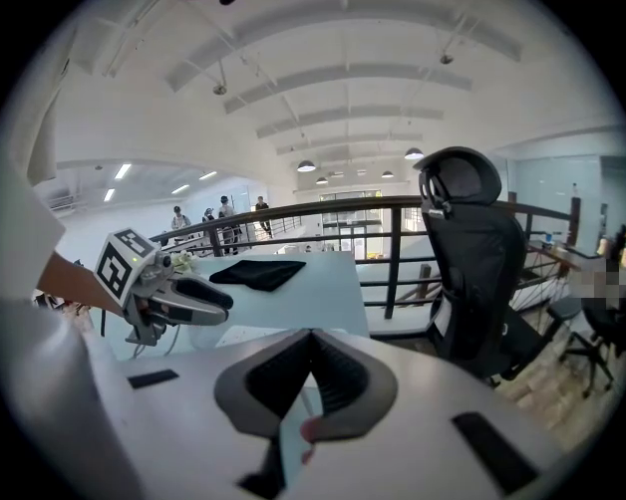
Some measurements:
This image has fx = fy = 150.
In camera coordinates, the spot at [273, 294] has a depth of 0.421 m.
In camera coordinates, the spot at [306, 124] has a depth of 3.588 m.
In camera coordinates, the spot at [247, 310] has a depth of 0.352 m.
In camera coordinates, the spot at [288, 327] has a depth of 0.289 m.
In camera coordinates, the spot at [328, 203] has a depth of 0.898 m.
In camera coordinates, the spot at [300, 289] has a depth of 0.436 m.
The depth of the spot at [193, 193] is 4.910 m.
